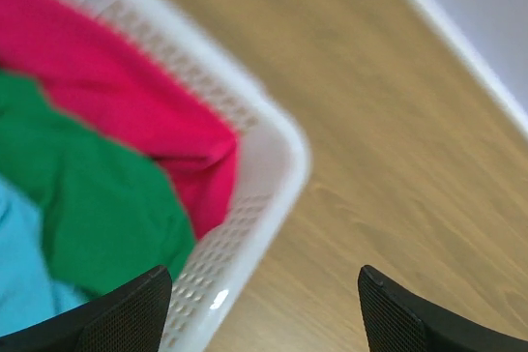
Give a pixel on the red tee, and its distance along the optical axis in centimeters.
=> column 112, row 78, 25.8 centimeters
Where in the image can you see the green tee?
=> column 93, row 185
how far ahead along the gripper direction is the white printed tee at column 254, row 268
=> not in view
